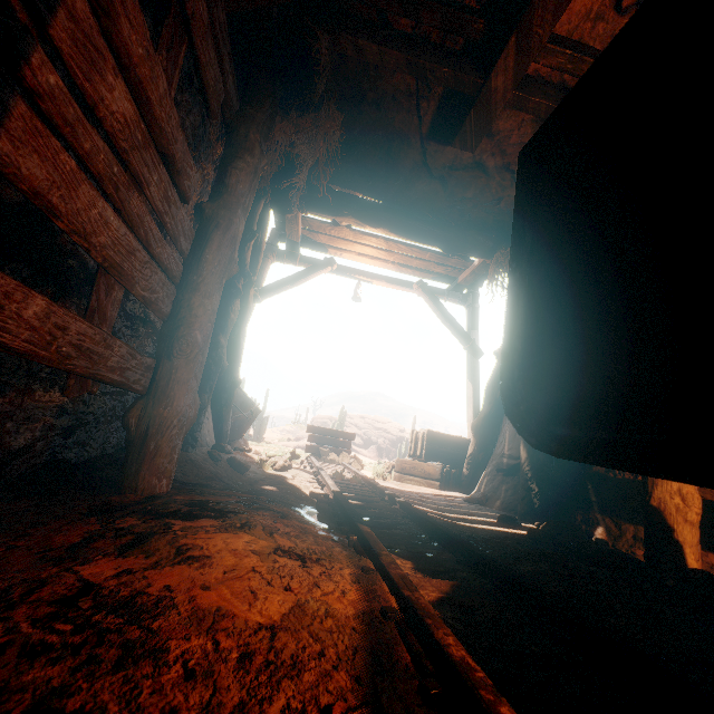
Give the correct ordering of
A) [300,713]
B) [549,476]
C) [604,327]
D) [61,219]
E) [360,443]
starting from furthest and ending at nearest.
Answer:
[360,443] → [549,476] → [61,219] → [300,713] → [604,327]

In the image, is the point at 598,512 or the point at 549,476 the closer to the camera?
the point at 598,512

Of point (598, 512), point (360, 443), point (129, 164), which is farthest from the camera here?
point (360, 443)

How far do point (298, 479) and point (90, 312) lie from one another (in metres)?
3.38

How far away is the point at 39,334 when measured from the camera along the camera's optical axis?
54.6 inches

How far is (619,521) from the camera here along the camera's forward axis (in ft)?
13.3

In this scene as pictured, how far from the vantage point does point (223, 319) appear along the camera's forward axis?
178 inches

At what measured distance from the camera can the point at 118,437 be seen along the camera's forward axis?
3.42 meters

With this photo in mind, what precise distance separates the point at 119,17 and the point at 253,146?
1.58m

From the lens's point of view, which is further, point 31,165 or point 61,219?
point 61,219

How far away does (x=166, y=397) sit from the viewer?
2426 millimetres

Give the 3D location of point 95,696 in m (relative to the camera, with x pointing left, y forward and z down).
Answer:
(0.56, 0.77, 0.73)

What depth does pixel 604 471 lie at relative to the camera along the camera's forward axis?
436 centimetres

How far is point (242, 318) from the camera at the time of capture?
227 inches

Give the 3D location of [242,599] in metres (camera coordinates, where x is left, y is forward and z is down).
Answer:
(0.38, 1.20, 0.81)

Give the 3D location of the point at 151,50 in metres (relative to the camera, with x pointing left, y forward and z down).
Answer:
(0.98, 1.70, -1.46)

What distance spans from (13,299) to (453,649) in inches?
71.5

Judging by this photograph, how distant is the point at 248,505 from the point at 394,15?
4.25 meters

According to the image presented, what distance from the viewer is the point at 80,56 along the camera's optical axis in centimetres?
132

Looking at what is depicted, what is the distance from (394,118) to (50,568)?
4.81 metres

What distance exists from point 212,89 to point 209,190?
1.50m

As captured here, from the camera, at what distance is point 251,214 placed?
493 cm

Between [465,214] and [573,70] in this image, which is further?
[465,214]
